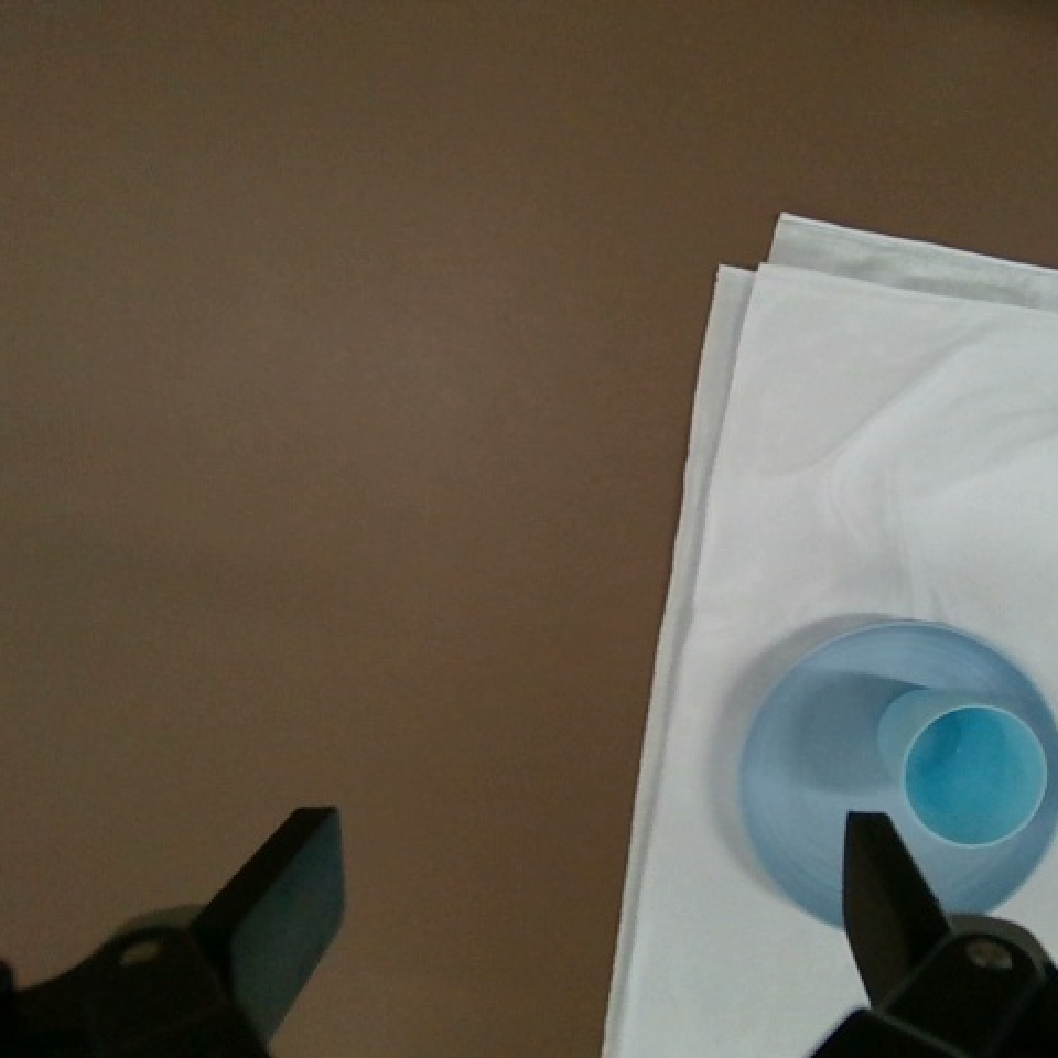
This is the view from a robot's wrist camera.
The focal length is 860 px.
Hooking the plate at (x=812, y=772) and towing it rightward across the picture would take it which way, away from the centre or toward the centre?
Away from the centre
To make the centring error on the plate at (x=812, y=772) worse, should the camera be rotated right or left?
Left
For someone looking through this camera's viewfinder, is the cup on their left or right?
Right
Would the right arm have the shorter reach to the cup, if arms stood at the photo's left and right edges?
Yes
